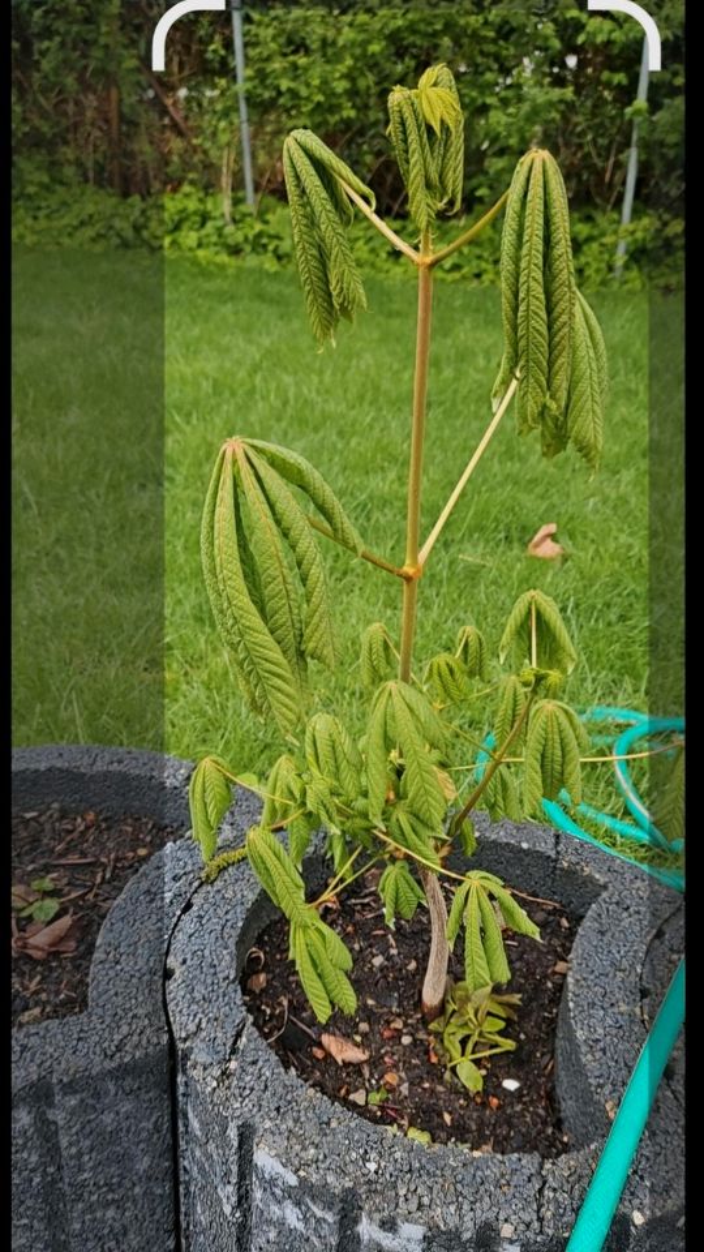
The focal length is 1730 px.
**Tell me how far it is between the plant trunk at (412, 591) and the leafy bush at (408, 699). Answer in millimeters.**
The distance is about 114mm.

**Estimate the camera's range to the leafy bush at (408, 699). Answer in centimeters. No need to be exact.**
Approximately 129cm.

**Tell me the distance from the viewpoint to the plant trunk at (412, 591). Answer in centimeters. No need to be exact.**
137cm or so.

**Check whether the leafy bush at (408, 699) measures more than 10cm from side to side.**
yep

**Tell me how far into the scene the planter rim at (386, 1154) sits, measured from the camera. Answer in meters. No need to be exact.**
It's roughly 1.30m from the lens.

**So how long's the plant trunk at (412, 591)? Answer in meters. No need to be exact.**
About 0.61m, I think.

